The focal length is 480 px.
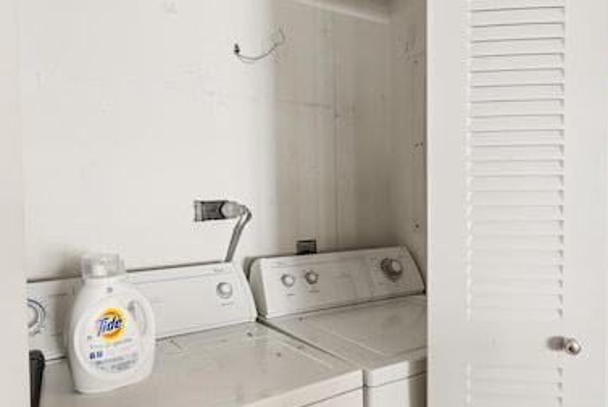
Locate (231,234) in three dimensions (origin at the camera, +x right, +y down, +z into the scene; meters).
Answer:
(-0.28, 0.13, 1.88)

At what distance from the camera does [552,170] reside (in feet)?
3.82

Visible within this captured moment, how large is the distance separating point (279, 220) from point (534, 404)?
1.16 meters

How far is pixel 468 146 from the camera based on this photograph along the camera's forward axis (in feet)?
3.92

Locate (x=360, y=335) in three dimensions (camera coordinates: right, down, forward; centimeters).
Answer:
(19, 43, 154)

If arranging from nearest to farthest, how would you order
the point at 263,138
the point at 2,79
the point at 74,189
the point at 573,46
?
the point at 2,79
the point at 573,46
the point at 74,189
the point at 263,138

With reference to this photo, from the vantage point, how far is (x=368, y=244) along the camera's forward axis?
2237 mm

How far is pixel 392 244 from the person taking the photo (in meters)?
2.28

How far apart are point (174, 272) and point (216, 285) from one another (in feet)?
0.51

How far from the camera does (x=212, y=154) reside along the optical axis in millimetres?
1857

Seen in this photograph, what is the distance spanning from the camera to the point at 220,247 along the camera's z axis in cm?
186

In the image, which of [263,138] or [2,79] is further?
[263,138]

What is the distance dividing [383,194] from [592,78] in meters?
1.23

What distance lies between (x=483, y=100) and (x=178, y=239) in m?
1.16

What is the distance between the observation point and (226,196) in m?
1.89

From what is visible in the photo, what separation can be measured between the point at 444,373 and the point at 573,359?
0.32 metres

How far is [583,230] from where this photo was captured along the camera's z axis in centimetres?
115

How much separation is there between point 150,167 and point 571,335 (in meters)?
1.42

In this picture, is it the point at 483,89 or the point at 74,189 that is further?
the point at 74,189

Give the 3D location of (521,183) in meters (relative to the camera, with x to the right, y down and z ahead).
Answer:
(0.55, -0.05, 1.18)

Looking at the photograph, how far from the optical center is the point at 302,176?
207cm

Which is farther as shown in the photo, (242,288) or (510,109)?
(242,288)

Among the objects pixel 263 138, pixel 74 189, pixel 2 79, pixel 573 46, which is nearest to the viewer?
pixel 2 79
